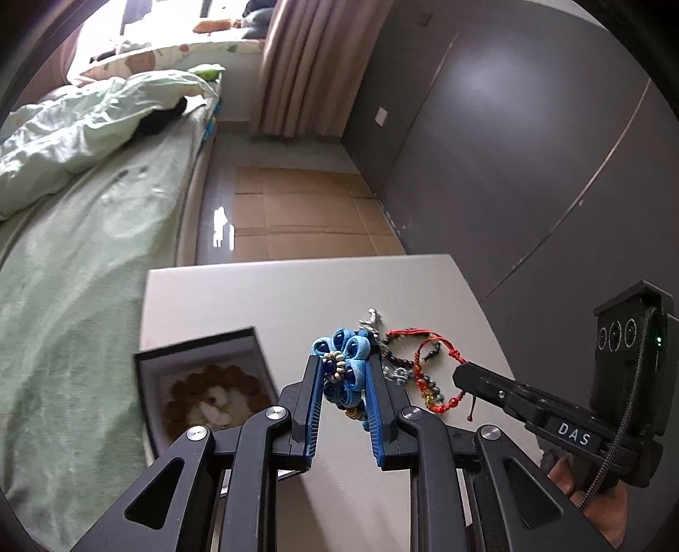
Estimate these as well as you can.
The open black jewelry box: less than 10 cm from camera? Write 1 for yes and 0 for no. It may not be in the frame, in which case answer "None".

0

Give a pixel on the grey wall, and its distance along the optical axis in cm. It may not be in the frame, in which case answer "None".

(531, 149), 48.2 cm

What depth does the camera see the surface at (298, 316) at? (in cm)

27.3 cm

